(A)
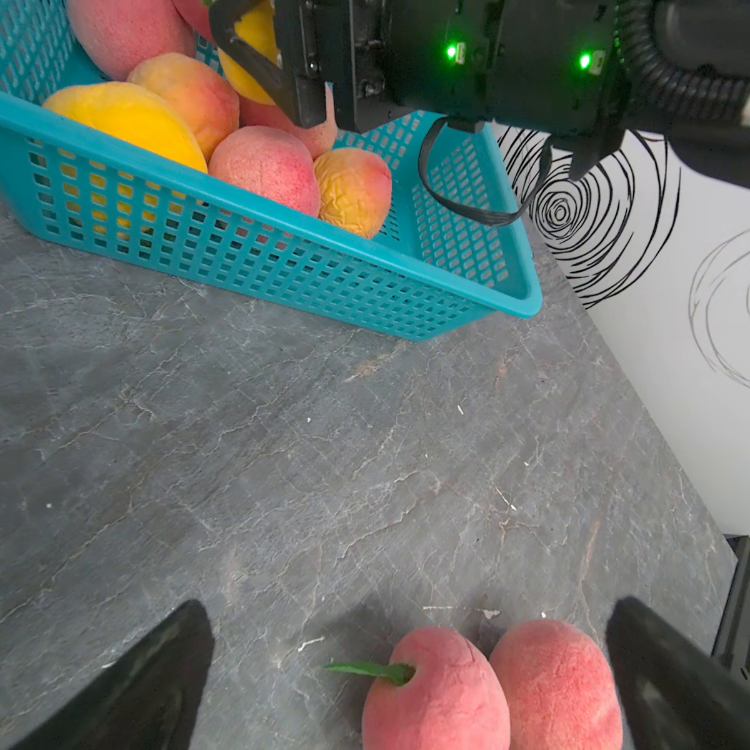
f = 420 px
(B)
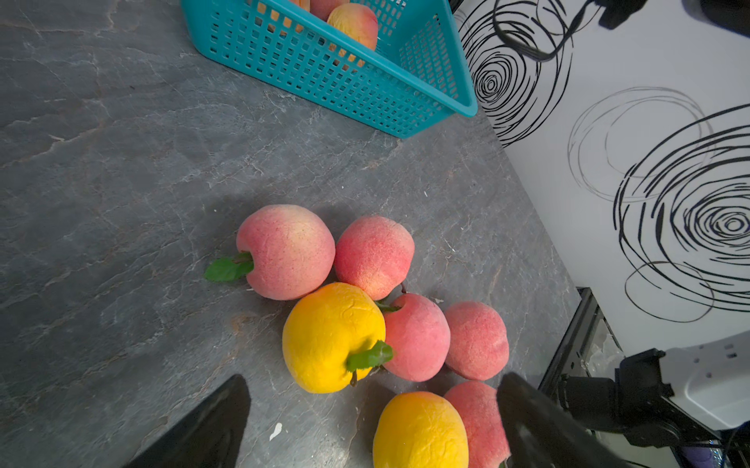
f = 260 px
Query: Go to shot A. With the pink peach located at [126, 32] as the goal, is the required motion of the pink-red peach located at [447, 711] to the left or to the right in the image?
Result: left
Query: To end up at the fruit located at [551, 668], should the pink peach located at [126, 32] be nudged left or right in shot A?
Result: right
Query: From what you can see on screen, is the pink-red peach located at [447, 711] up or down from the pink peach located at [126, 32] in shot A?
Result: down
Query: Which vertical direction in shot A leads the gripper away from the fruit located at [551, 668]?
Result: up
